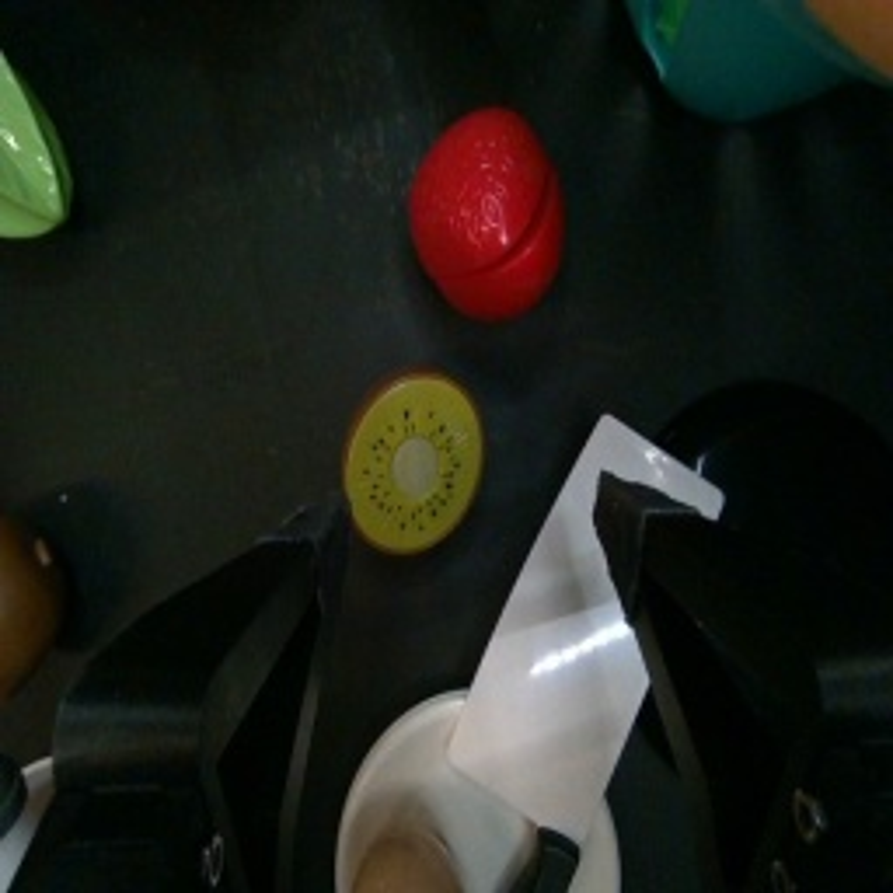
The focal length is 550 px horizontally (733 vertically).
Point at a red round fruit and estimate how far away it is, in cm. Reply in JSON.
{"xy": [486, 207], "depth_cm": 19.2}
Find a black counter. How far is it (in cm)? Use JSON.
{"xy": [211, 319], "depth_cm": 24.1}
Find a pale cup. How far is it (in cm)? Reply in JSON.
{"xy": [448, 814], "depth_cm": 22.2}
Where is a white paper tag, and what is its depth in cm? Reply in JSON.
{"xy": [587, 633], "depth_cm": 21.8}
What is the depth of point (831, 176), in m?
0.233
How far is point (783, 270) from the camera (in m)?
0.233
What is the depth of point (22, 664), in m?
0.209
